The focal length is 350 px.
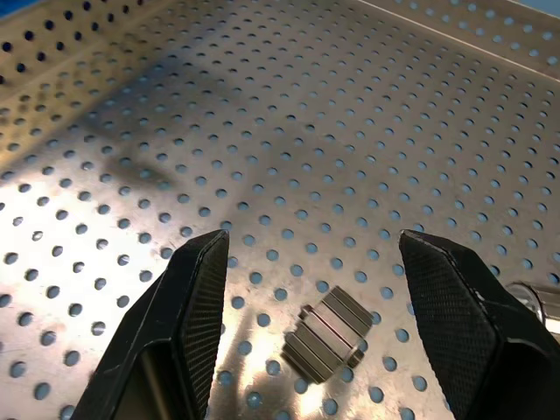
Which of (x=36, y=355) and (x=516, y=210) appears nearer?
(x=36, y=355)

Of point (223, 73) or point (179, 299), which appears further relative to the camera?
point (223, 73)

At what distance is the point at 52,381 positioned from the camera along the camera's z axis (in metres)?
0.143

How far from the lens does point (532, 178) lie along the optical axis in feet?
0.720

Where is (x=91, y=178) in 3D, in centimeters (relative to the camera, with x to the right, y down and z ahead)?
(-10.5, -1.7, 19.7)

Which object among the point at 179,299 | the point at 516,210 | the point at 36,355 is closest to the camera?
the point at 179,299

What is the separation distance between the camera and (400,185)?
20.9cm

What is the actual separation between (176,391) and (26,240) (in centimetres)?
15.7

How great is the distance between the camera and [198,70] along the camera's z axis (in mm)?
249

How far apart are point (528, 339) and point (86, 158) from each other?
219 mm

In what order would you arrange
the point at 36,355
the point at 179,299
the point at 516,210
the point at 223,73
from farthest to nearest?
the point at 223,73, the point at 516,210, the point at 36,355, the point at 179,299

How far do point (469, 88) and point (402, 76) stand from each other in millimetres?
51

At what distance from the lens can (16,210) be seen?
7.21 inches

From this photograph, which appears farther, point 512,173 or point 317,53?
point 317,53

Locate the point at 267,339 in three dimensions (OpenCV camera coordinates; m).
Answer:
(-0.004, 0.060, 0.159)

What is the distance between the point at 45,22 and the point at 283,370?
25.8 cm

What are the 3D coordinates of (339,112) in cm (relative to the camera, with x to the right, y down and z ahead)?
(4.4, -6.7, 23.8)

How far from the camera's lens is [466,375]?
6.6cm

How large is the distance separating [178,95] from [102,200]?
0.301 ft

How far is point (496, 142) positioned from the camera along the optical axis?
0.234 meters

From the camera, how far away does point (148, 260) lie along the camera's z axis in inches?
6.86

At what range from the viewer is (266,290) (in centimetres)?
17.1

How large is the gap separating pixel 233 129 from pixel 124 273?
0.109 metres
